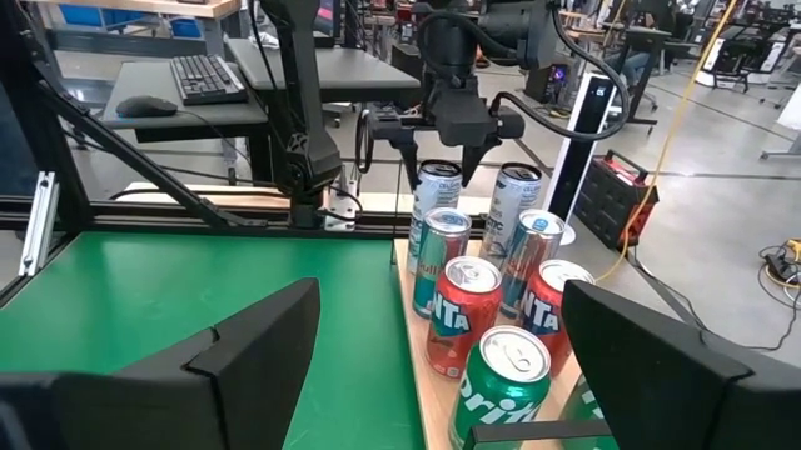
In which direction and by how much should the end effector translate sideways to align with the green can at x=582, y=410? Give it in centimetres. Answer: 13.9 right
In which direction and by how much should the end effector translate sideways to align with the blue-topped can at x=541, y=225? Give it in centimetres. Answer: 14.3 right
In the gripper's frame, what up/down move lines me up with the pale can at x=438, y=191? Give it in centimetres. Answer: 8.1 down
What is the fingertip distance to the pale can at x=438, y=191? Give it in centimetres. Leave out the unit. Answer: 39.8
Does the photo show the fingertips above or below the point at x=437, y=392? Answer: above
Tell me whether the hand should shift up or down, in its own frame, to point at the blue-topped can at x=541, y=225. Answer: down
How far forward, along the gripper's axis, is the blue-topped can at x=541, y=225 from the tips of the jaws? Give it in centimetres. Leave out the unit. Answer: 33.6
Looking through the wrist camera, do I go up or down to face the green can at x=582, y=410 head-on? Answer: down
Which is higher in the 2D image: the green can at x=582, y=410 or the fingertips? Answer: the fingertips
